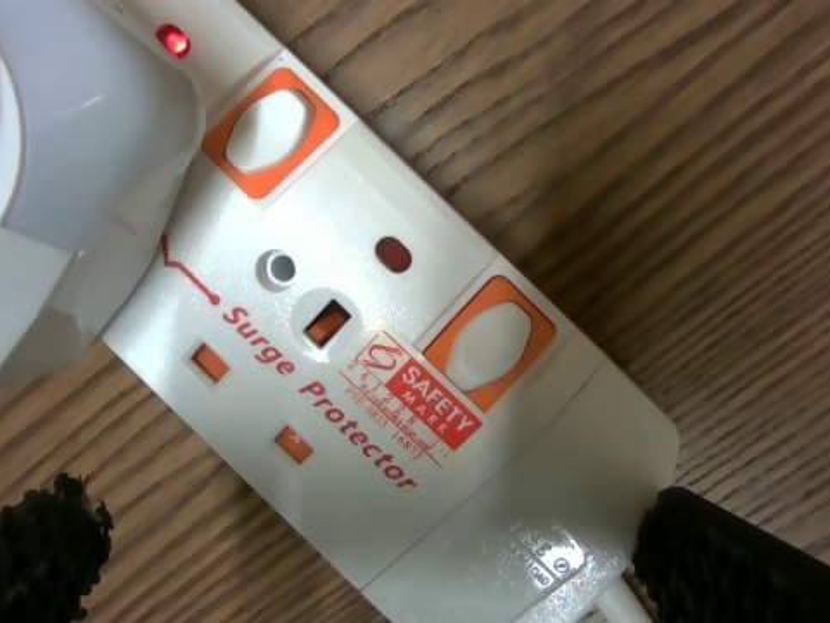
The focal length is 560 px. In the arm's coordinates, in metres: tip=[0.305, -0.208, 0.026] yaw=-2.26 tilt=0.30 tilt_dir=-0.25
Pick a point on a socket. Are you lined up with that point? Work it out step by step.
Socket: at (526, 468)
Spot straight below the gripper: (385, 491)
Gap right in the image ≈ 0.026 m
Gap up in the image ≈ 0.007 m
Image right, in the arm's axes = (cos(yaw), sin(yaw)) = (cos(-2.26), sin(-2.26)) = (-0.636, -0.772)
Image up, in the arm's axes = (-sin(yaw), cos(yaw)) = (0.772, -0.636)
Move = gap right * image right + gap up * image up = 0.026 * (-0.636, -0.772) + 0.007 * (0.772, -0.636) = (-0.011, -0.025) m
Goal = tip + move = (0.305, -0.208) + (-0.011, -0.025) = (0.294, -0.233) m
Length of the move = sqrt((-0.011)^2 + (-0.025)^2) = 0.027 m
Lined up (within 0.02 m)? 0.027 >= 0.02, so no
